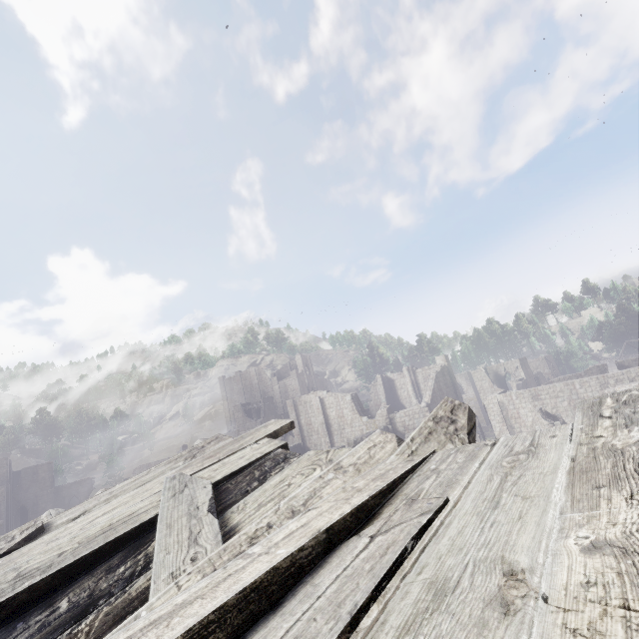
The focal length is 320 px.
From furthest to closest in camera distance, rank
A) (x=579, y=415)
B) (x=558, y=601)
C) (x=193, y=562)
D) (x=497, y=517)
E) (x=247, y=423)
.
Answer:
(x=247, y=423) > (x=193, y=562) > (x=579, y=415) > (x=497, y=517) > (x=558, y=601)

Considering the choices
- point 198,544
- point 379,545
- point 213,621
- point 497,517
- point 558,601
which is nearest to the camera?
point 558,601

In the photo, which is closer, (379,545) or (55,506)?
(379,545)

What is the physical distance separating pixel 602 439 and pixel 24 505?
79064 millimetres

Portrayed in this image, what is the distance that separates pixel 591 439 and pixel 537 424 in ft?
110

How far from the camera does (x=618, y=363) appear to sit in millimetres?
32344

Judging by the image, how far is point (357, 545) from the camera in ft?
5.98

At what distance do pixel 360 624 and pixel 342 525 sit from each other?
0.85m

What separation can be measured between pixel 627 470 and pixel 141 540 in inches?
157

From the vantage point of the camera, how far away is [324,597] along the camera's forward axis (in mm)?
1455

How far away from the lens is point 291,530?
2221 millimetres

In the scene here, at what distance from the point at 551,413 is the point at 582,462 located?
3342cm

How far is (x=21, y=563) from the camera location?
3.05 m

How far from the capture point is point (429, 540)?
1.62m

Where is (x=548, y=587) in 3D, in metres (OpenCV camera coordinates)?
(0.74, 0.87, 1.04)

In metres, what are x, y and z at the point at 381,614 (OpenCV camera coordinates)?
(0.24, 1.15, 1.25)

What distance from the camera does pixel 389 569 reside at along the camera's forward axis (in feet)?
4.78

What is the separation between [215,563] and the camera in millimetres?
2480

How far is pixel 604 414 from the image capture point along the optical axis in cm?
225

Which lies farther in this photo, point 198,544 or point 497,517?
point 198,544

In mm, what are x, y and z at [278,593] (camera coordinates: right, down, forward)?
(-214, 1414, 1648)

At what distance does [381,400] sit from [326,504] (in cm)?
4478

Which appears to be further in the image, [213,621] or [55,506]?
[55,506]
